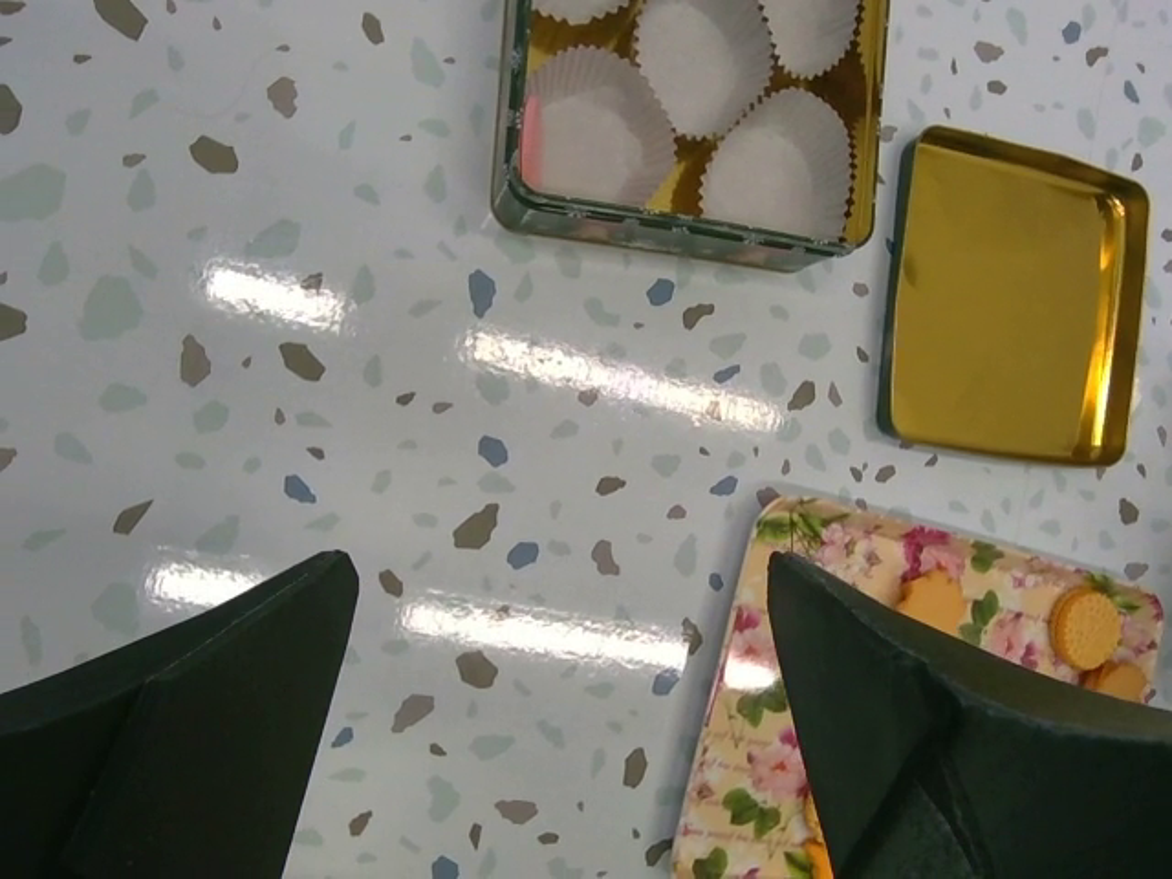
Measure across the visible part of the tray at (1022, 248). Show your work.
Physical size: about 17.7 cm
Edges: (997, 453), (1032, 151)
Size in pixels = sqrt((1032 - 997)^2 + (453 - 151)^2) = 304 px
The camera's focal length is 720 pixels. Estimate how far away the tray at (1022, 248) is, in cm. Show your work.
Depth = focal length * physical size / size in pixels = 720 * 17.7 / 304 = 41.9 cm
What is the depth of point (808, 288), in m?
0.38
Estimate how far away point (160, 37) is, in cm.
29.0
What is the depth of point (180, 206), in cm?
29.4
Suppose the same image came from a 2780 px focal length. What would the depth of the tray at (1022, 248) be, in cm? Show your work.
Depth = focal length * physical size / size in pixels = 2780 * 17.7 / 304 = 161.9 cm
